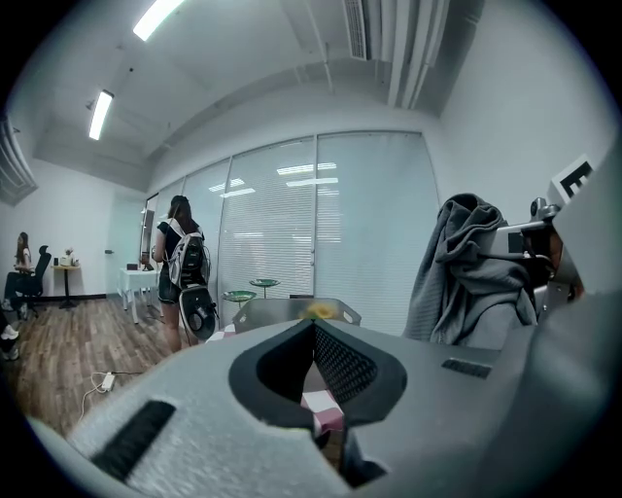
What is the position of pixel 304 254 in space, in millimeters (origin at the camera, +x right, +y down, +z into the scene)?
(-47, 54, 1227)

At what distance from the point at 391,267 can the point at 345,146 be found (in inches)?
46.46

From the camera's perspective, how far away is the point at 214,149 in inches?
65.76

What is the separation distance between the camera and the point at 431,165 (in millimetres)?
1011

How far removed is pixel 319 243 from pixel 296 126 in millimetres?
1343

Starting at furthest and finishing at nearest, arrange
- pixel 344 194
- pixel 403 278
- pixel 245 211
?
pixel 245 211 → pixel 344 194 → pixel 403 278

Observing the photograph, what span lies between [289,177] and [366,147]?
0.80 m

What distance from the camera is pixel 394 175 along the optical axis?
43.12 inches

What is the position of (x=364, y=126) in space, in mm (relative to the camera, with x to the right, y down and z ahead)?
(549, -1216, 1171)

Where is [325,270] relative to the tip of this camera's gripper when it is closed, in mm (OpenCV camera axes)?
(113, 134, 1068)

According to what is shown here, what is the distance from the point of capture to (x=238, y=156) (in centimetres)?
153.4

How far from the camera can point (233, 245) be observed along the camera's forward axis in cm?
143.2

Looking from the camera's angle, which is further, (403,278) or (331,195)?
(331,195)

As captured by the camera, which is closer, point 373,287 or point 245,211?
point 373,287

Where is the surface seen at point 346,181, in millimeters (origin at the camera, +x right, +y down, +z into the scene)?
(316, -581, 1192)

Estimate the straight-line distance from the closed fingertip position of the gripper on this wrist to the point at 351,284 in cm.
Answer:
108.5

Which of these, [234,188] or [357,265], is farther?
[234,188]

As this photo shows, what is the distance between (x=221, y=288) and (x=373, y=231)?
1.64 meters

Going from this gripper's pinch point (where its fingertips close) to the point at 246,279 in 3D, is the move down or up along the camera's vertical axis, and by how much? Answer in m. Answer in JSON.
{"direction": "down", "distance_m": 0.260}

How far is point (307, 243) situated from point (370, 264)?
0.54 metres

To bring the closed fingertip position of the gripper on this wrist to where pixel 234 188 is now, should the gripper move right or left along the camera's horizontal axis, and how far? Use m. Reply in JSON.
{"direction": "left", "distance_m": 0.869}

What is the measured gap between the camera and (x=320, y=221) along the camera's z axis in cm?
121.9

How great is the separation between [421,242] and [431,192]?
466 millimetres

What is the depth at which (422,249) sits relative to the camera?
1.00 meters

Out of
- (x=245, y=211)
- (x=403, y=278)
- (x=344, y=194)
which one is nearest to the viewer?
(x=403, y=278)

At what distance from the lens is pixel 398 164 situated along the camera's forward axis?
3.571 feet

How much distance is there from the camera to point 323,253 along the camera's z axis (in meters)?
1.19
